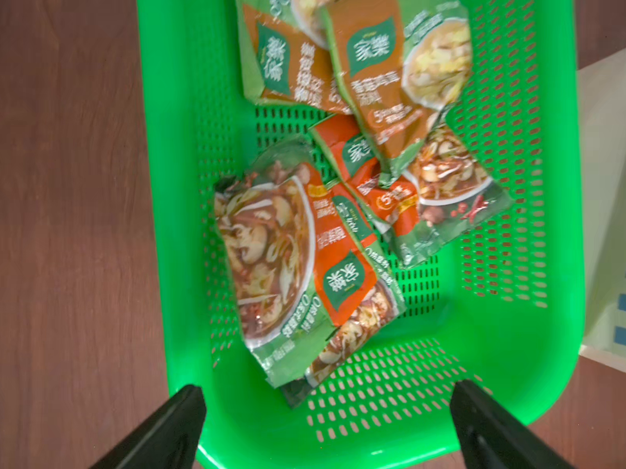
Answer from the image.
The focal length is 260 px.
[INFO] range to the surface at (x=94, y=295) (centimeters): 20.6
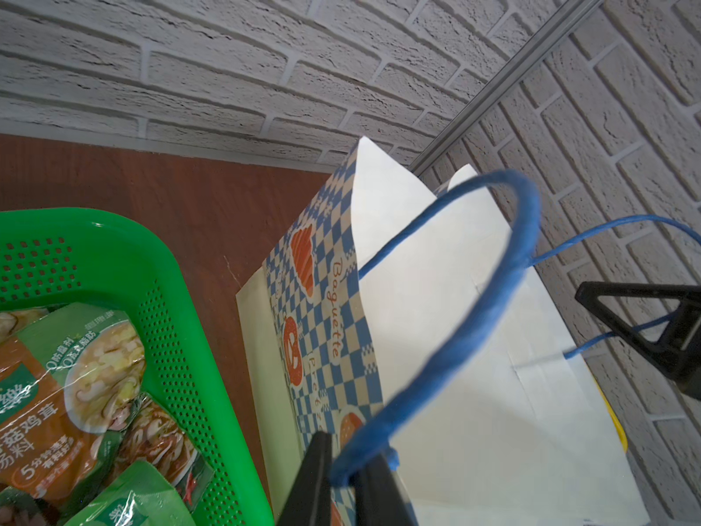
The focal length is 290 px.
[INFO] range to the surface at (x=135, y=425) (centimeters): 26.0
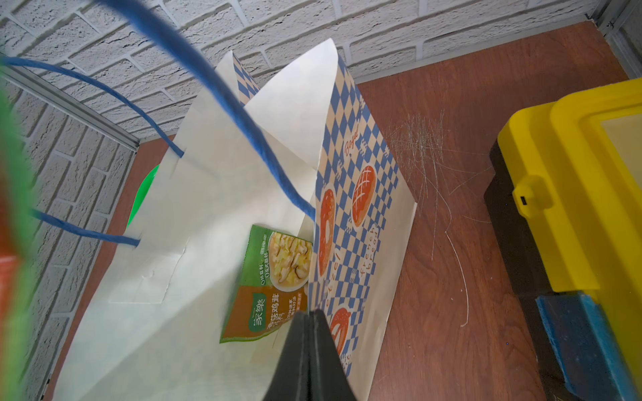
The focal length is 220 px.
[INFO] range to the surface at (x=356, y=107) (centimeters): 14.2
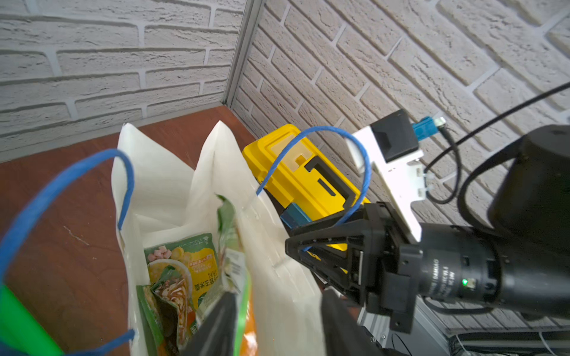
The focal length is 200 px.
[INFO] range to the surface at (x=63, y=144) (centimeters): 41.8
